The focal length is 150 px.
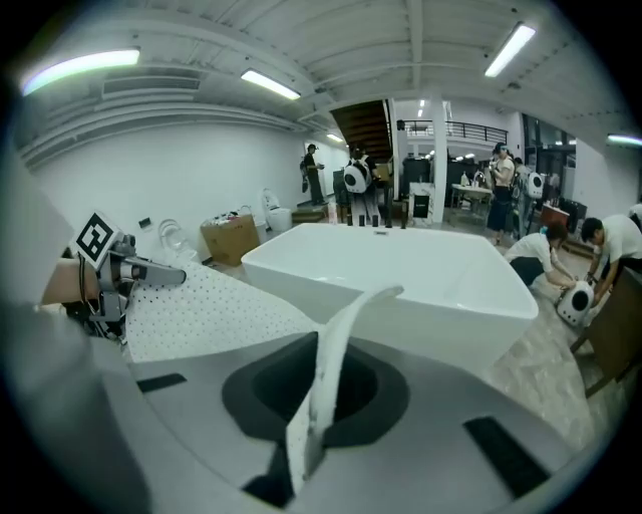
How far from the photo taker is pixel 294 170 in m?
4.10

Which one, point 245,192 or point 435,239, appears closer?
point 435,239

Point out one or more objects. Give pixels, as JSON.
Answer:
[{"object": "tub", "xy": [401, 270]}]

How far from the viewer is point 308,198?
4.94 metres

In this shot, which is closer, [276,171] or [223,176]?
[223,176]

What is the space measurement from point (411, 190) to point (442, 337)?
278.2 centimetres

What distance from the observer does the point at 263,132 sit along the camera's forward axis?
2.90 m

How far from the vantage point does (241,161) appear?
8.699 feet

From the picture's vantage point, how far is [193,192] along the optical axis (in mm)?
2002

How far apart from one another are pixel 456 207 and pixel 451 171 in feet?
2.61

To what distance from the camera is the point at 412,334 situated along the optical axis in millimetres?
516

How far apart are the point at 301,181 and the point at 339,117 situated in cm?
213.0

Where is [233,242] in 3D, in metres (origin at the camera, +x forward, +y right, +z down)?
(2.028, -1.306, -0.239)

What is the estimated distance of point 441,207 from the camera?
101.44 inches

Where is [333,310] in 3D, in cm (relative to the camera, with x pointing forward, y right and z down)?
(68.3, 5.1, 24.2)

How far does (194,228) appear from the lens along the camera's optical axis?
213.5 cm

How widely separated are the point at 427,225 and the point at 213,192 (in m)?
4.10

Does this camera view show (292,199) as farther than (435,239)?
Yes
